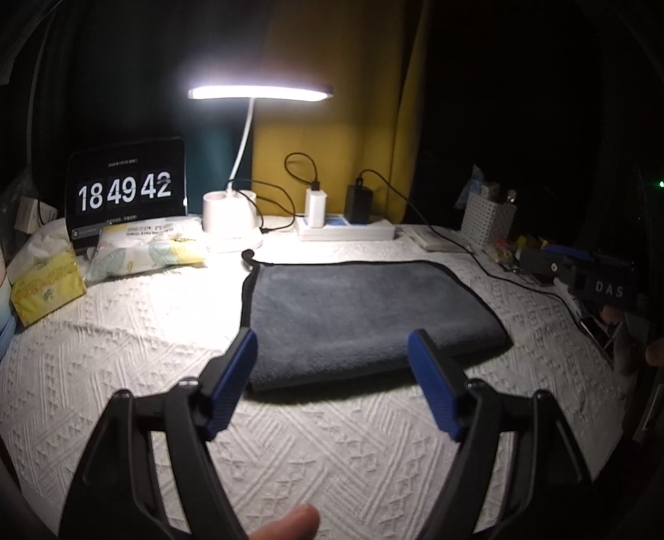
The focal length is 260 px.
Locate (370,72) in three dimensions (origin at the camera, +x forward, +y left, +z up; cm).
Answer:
(34.5, -7.1, 34.1)

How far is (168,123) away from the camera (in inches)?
13.10

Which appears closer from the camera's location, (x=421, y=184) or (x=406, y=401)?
(x=406, y=401)

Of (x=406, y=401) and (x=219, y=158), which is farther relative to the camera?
(x=219, y=158)

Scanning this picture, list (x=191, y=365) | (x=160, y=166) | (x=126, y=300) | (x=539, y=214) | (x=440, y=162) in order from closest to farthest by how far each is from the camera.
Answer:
(x=191, y=365), (x=126, y=300), (x=160, y=166), (x=440, y=162), (x=539, y=214)

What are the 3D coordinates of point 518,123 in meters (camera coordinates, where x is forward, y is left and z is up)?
(0.467, -0.513, 0.393)

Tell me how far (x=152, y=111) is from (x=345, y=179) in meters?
0.399

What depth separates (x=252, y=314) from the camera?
0.235 m

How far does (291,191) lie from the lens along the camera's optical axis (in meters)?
0.468

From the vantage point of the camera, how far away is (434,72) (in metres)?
0.383

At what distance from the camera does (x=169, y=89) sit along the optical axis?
29.6 centimetres

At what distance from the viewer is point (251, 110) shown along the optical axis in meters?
0.291

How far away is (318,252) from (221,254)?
14.9 cm

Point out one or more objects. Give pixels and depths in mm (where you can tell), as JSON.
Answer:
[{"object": "yellow tissue pack", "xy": [45, 282]}, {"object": "dark grey towel", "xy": [356, 315], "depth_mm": 268}, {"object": "wipes pack", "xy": [150, 249], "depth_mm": 268}, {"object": "power strip", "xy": [344, 228], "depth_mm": 445}, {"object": "clock display", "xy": [124, 191], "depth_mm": 312}, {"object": "lit desk lamp", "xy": [257, 93], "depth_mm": 219}]

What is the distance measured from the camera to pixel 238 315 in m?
0.255

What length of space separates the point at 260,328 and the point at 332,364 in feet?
0.243

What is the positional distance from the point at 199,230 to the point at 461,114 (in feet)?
1.906

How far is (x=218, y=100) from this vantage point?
34.2cm
